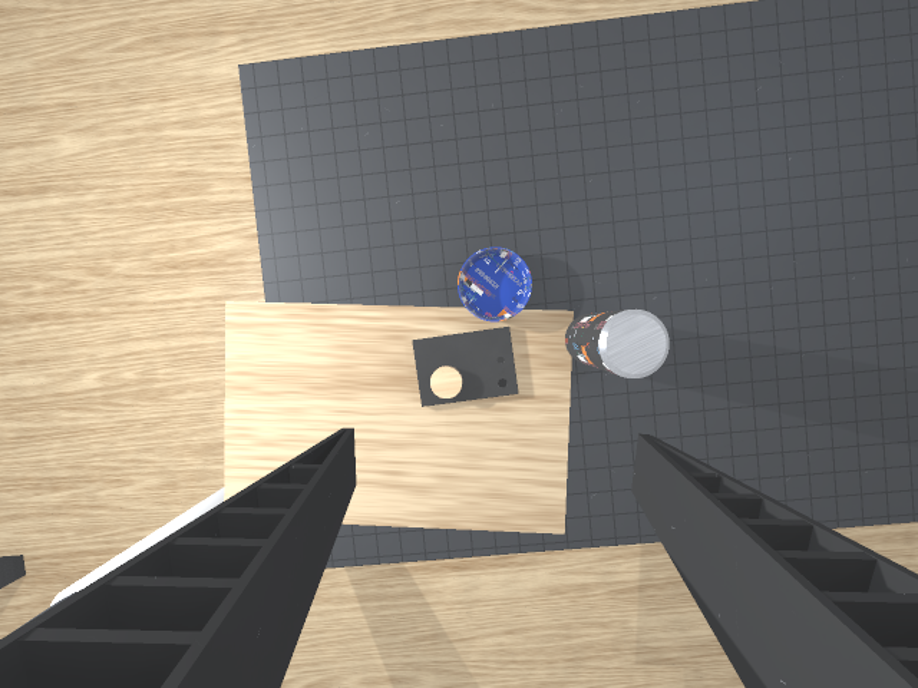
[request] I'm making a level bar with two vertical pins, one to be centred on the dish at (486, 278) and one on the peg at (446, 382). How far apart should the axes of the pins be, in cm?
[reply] 11.1cm
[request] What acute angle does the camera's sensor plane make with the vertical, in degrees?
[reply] 87 deg
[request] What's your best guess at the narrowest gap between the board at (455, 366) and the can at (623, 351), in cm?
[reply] 5.5cm
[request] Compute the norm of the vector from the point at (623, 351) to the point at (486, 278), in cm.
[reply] 17.7cm
